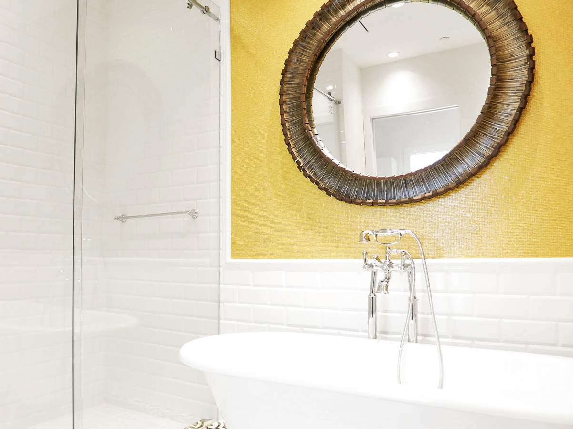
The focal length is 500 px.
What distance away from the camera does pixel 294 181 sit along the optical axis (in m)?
2.64

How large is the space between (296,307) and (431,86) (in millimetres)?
1209

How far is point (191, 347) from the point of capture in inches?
74.2

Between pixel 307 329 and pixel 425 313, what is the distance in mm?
577

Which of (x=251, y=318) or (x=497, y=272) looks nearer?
(x=497, y=272)

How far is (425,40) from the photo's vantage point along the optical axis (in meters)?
2.39

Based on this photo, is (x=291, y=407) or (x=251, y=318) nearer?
(x=291, y=407)

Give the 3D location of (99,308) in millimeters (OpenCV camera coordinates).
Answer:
(-787, 395, 2021)

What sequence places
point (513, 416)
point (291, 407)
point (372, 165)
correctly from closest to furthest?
point (513, 416), point (291, 407), point (372, 165)

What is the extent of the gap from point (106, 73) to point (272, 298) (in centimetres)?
137

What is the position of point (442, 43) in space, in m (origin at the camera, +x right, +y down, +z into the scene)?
(0.67, -0.75, 2.36)

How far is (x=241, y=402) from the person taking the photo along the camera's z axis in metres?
1.67

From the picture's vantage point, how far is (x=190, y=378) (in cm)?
250

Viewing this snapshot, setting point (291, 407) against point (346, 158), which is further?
point (346, 158)

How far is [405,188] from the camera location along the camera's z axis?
2351mm

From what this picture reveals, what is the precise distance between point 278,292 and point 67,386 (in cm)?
114

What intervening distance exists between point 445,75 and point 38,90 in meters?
1.71

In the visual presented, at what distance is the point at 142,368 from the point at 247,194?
42.4 inches

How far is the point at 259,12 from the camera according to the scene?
9.23 feet

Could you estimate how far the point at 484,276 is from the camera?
219 cm

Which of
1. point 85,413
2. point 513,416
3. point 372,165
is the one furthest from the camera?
point 372,165

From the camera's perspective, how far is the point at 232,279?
2752 mm

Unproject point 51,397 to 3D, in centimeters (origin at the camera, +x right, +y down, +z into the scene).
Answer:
(-91, 72, 183)
